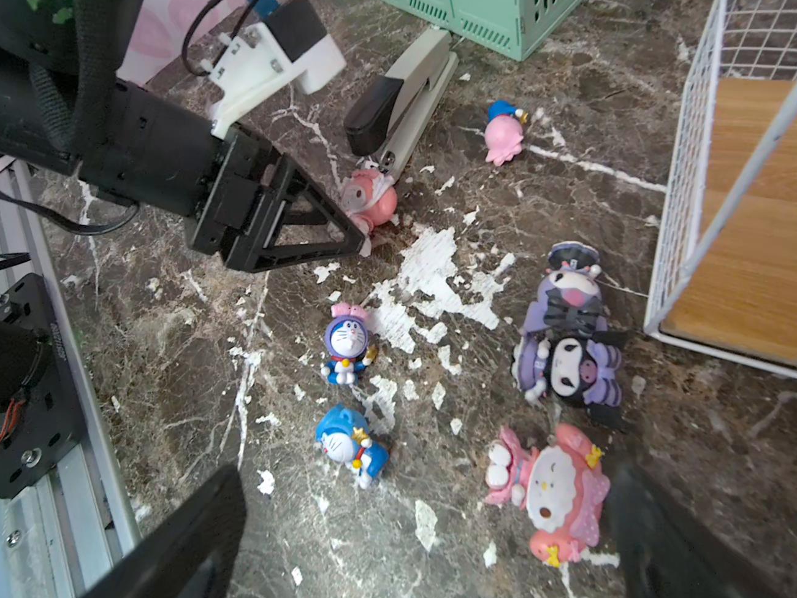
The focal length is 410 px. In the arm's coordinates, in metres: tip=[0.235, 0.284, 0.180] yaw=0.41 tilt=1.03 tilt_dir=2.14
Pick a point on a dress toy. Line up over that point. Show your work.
Dress toy: at (547, 490)
Where the gripper would land: (495, 508)
Error right in the picture: about 0.028 m
Error up in the picture: about 0.006 m
Picture right, in the arm's axes = (cos(yaw), sin(yaw)) = (cos(0.41), sin(0.41)) = (0.917, 0.399)
Picture up, in the arm's axes = (-sin(yaw), cos(yaw)) = (-0.399, 0.917)
Move = error right * picture right + error up * picture up = 0.028 * (0.917, 0.399) + 0.006 * (-0.399, 0.917) = (0.023, 0.017) m
Target = tip + move = (0.235, 0.284) + (0.023, 0.017) = (0.258, 0.301) m
Length of the move = sqrt(0.023^2 + 0.017^2) = 0.029 m
Lined up already (within 0.02 m)? 0.029 >= 0.02, so no
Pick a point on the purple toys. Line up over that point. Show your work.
Purple toys: at (566, 331)
Where the gripper would land: (495, 508)
Error right in the picture: about 0.050 m
Error up in the picture: about 0.085 m
Picture right, in the arm's axes = (cos(yaw), sin(yaw)) = (cos(0.41), sin(0.41)) = (0.917, 0.399)
Picture up, in the arm's axes = (-sin(yaw), cos(yaw)) = (-0.399, 0.917)
Move = error right * picture right + error up * picture up = 0.050 * (0.917, 0.399) + 0.085 * (-0.399, 0.917) = (0.012, 0.098) m
Target = tip + move = (0.235, 0.284) + (0.012, 0.098) = (0.247, 0.382) m
Length of the move = sqrt(0.012^2 + 0.098^2) = 0.099 m
Lined up already (within 0.02 m)? 0.099 >= 0.02, so no
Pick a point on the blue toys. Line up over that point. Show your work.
Blue toys: at (347, 340)
Where the gripper would land: (495, 508)
Error right in the picture: about -0.089 m
Error up in the picture: about 0.090 m
Picture right, in the arm's axes = (cos(yaw), sin(yaw)) = (cos(0.41), sin(0.41)) = (0.917, 0.399)
Picture up, in the arm's axes = (-sin(yaw), cos(yaw)) = (-0.399, 0.917)
Move = error right * picture right + error up * picture up = -0.089 * (0.917, 0.399) + 0.090 * (-0.399, 0.917) = (-0.118, 0.047) m
Target = tip + move = (0.235, 0.284) + (-0.118, 0.047) = (0.117, 0.331) m
Length of the move = sqrt((-0.118)^2 + 0.047^2) = 0.127 m
Lined up already (within 0.02 m)? 0.127 >= 0.02, so no
